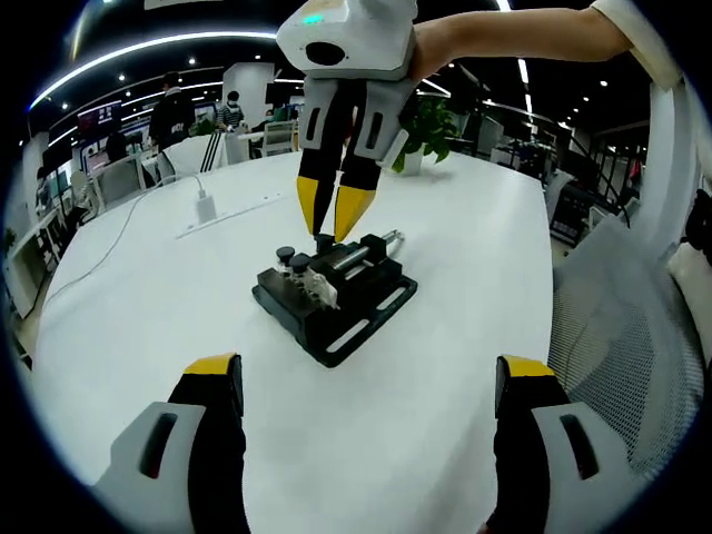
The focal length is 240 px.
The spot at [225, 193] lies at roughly 56.2 cm from the camera.
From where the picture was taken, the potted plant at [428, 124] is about 65.6 cm away.
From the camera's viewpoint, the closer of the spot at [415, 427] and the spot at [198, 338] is the spot at [415, 427].
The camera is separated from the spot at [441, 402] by 16.3 cm.
